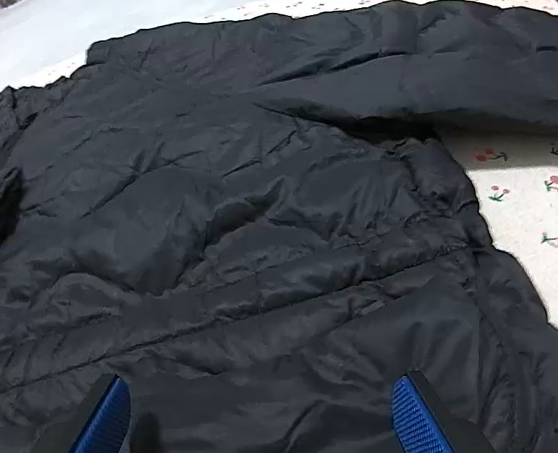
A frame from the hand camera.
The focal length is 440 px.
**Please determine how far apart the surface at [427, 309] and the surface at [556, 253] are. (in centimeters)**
8.6 cm

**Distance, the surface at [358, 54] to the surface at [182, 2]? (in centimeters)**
39.6 cm

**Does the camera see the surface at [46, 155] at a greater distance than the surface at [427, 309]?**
yes

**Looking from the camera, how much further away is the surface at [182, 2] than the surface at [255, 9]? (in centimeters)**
9.1 cm

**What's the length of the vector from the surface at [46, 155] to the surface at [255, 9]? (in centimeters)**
31.6 cm

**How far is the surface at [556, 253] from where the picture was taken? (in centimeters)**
18.4 cm

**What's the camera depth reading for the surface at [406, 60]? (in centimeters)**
24.4 cm

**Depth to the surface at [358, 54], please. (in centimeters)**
27.1 cm

